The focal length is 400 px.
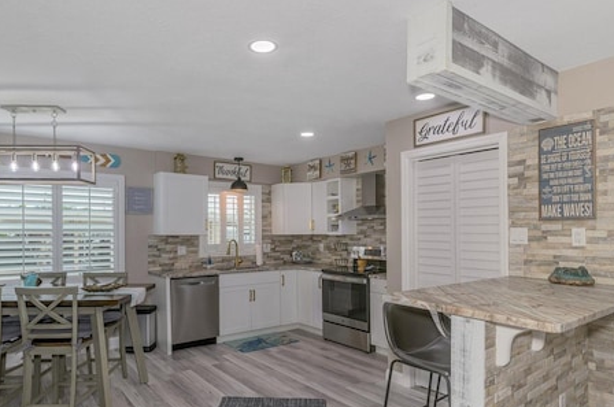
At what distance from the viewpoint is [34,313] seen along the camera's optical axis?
10.1 ft

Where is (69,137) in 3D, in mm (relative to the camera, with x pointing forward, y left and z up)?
(4178, 2547, 694)

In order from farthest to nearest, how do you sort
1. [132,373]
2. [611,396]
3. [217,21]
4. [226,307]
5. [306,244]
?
[306,244] > [226,307] > [132,373] > [611,396] > [217,21]

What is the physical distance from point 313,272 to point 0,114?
3.73 metres

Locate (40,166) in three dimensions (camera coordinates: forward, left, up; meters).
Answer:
(3.42, 2.36, 0.32)

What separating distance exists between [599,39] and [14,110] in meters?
3.99

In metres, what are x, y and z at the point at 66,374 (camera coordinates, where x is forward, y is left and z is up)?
(3.27, 2.12, -1.51)

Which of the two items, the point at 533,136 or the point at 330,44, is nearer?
the point at 330,44

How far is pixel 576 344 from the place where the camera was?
96.1 inches

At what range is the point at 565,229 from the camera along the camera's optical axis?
2.64 m

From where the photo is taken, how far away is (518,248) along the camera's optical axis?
2.85 m

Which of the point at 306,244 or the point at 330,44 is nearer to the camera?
the point at 330,44

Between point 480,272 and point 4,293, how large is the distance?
3779 mm

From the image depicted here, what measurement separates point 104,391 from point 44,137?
287 centimetres

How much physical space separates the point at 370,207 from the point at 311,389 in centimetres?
225

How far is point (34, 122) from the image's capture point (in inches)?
140

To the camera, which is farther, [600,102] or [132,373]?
[132,373]

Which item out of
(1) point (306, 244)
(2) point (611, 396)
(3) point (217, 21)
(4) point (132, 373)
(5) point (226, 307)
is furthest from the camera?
(1) point (306, 244)

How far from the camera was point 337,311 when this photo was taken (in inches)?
188

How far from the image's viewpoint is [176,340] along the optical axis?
171 inches

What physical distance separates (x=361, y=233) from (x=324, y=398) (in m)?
2.49

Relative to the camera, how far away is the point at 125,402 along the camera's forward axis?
9.92 ft

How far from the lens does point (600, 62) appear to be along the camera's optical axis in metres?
2.59
